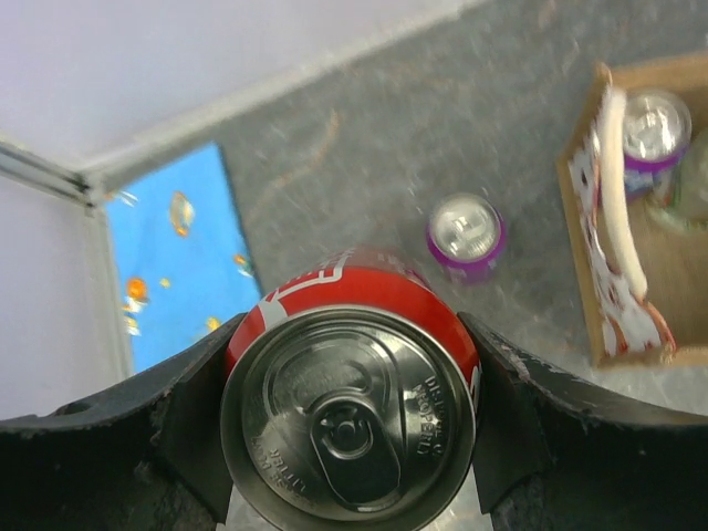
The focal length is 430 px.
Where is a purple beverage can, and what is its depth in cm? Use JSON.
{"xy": [657, 118], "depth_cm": 32.7}
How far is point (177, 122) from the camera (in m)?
0.572
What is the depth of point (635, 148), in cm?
32.9
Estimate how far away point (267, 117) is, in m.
0.550
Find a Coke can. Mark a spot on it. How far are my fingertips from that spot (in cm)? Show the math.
Where the fingertips would meet: at (353, 320), depth ≈ 14.9 cm
Coke can: at (352, 389), depth ≈ 9.0 cm
Forward = object depth - fingertip depth = 9.0 - 14.9 = -5.9 cm
Right of the fingertips ≈ 0.1 cm
Down from the fingertips ≈ 0.7 cm
Total distance = √(forward² + right² + down²) = √((-5.9)² + 0.1² + 0.7²) = 5.9 cm
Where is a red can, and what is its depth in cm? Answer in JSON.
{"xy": [362, 276], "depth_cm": 10.1}
